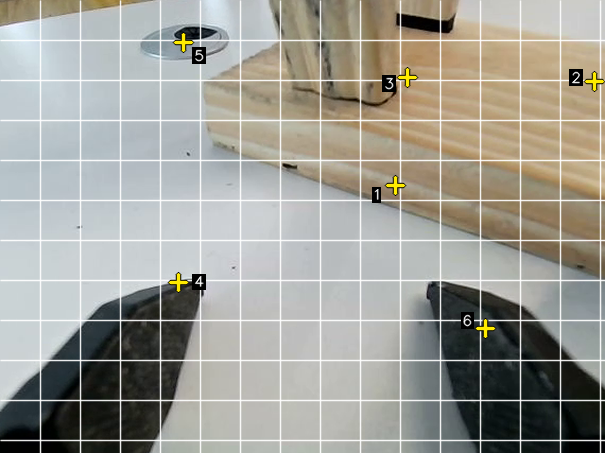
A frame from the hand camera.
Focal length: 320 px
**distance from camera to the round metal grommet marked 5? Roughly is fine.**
I'd say 257 millimetres.

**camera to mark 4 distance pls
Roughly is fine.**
About 86 millimetres from the camera.

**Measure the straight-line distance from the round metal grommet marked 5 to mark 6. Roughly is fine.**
~279 millimetres

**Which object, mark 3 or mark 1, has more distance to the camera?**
Mark 3 lies farther out.

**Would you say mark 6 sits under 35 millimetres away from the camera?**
No

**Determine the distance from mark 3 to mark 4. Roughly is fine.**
129 millimetres or so.

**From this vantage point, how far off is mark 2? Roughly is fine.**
That's 147 millimetres.

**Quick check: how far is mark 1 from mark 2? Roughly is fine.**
approx 107 millimetres

